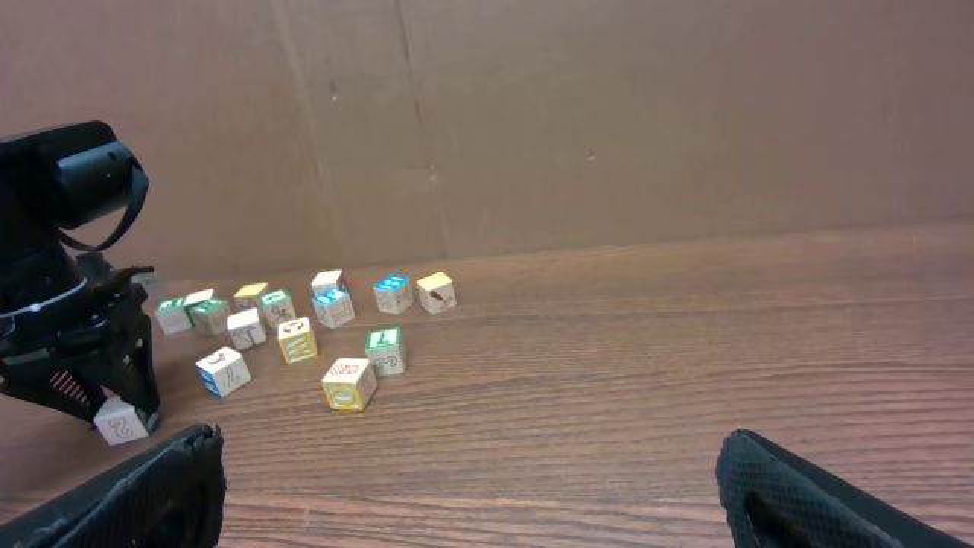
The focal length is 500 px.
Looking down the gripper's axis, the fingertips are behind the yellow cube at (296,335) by 33.0 centimeters.
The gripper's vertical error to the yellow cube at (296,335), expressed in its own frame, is 18.0 centimeters down.
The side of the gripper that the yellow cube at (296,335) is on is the left.
